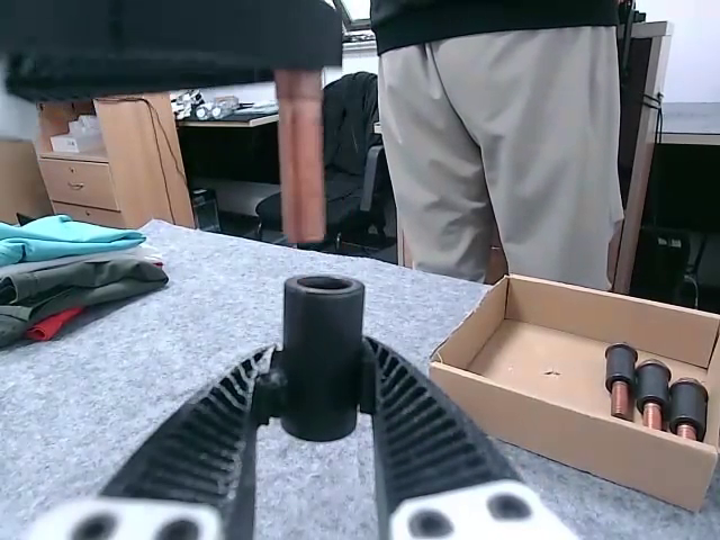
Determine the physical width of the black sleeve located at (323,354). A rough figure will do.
Approximately 2 centimetres
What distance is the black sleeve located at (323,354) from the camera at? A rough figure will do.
Approximately 12 centimetres
